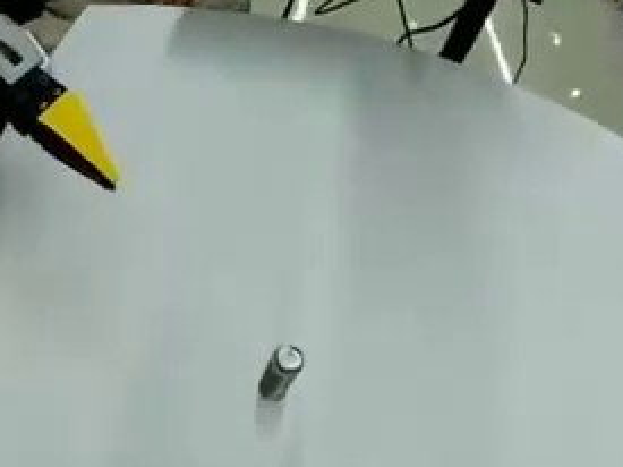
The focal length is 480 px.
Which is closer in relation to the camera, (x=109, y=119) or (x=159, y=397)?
(x=159, y=397)

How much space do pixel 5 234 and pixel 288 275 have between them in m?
0.194

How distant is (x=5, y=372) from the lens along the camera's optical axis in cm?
23.0

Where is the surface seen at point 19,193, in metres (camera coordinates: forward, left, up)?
(0.298, 0.204, 0.039)

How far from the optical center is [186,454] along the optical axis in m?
0.230

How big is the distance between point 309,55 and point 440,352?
0.968 feet

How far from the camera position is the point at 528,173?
421 millimetres

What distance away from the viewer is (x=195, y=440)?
0.235 meters

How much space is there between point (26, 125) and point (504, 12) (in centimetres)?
280.5

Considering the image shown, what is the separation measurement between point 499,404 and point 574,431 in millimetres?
72

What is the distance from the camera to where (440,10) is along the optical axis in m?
2.118

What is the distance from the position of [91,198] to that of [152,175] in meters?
0.046

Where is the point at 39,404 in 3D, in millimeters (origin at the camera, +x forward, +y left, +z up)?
(225, 153, -90)

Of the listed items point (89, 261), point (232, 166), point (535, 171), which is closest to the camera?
point (89, 261)

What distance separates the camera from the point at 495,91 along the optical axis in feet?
1.582

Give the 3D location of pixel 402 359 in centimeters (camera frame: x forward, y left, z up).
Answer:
(28.9, -5.8, -7.6)

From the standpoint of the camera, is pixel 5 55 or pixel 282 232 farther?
pixel 282 232

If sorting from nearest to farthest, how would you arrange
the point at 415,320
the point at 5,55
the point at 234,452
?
the point at 5,55 → the point at 234,452 → the point at 415,320

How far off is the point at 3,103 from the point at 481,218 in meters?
0.334

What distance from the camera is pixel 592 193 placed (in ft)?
1.438

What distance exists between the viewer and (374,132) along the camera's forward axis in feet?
1.298

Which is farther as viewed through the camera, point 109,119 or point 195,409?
point 109,119

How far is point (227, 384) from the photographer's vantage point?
0.842 ft
